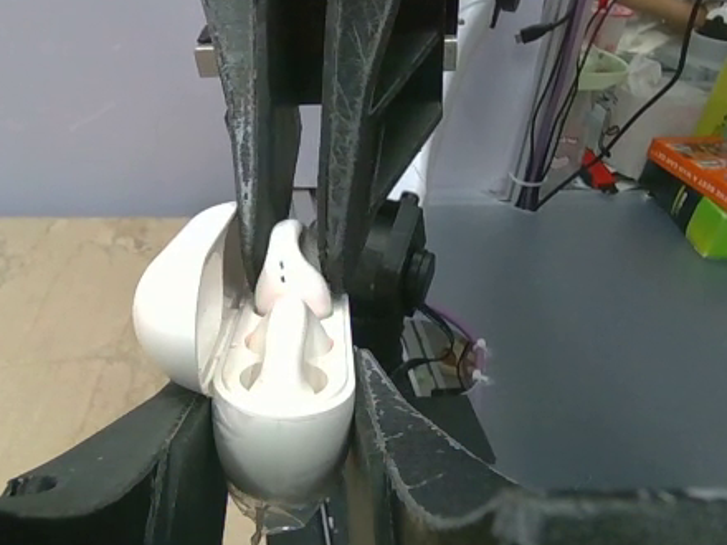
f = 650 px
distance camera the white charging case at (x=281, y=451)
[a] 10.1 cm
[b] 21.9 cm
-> [a] 10.1 cm
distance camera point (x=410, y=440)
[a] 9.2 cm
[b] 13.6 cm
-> [a] 9.2 cm
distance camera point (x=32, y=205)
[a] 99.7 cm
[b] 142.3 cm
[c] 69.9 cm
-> [c] 69.9 cm
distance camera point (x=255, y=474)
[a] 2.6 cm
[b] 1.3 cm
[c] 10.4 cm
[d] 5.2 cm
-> [c] 10.4 cm
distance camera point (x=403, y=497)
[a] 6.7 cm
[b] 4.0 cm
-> [a] 6.7 cm
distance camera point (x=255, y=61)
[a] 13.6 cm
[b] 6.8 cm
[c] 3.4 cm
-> [a] 13.6 cm
